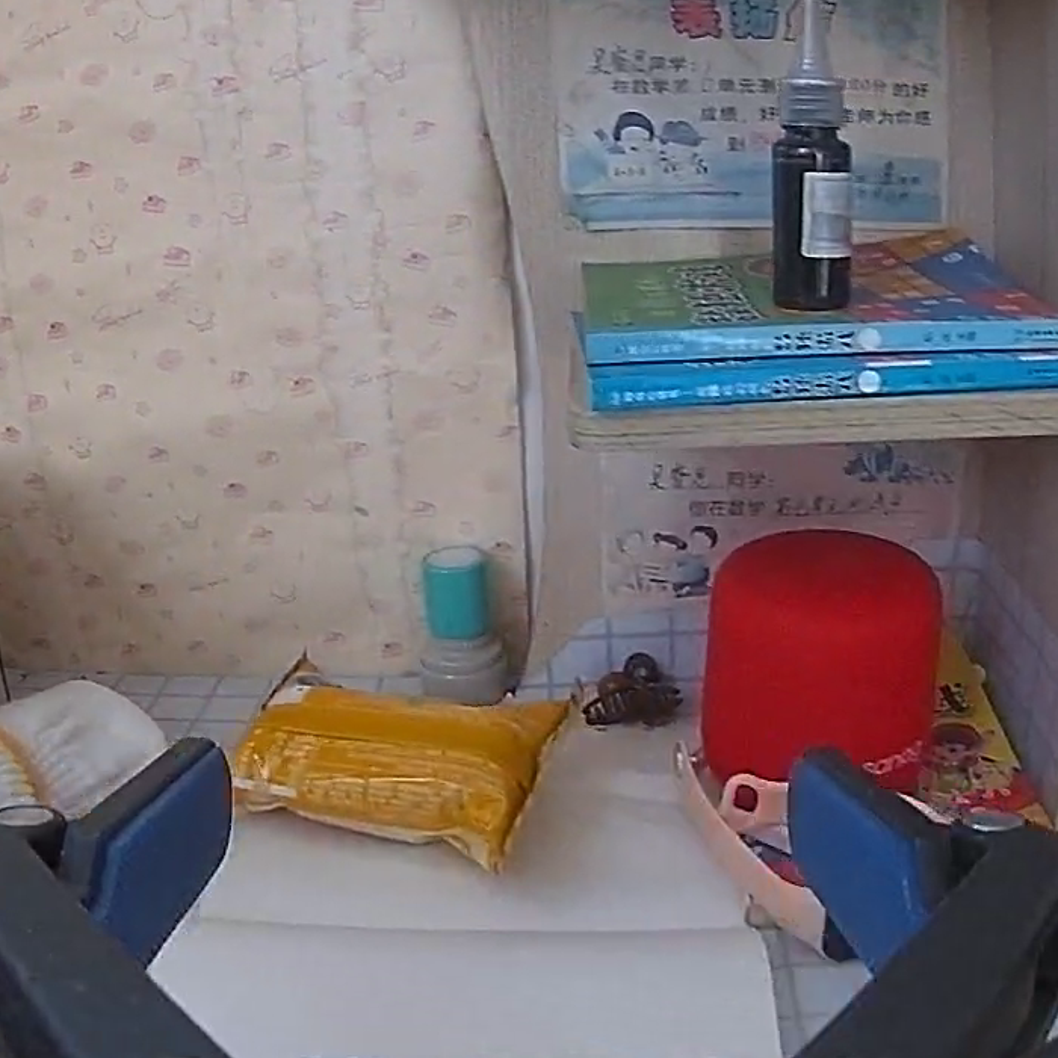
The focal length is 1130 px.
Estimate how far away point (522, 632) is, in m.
0.472
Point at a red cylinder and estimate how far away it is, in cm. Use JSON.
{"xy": [825, 673], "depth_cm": 32.7}
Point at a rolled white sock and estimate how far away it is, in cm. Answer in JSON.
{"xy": [47, 741], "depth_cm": 36.7}
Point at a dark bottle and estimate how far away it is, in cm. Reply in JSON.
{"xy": [813, 212], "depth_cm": 31.1}
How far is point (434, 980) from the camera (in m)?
0.306
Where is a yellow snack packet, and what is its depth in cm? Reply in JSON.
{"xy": [402, 771], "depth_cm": 35.1}
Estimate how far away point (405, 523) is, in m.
0.471
